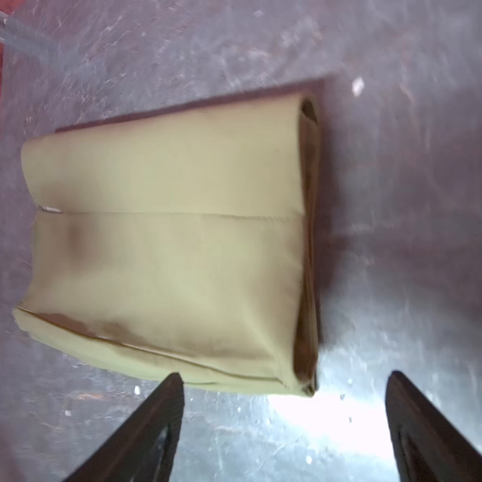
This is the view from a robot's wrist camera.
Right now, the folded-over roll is 4.8 inches from the gripper tips.
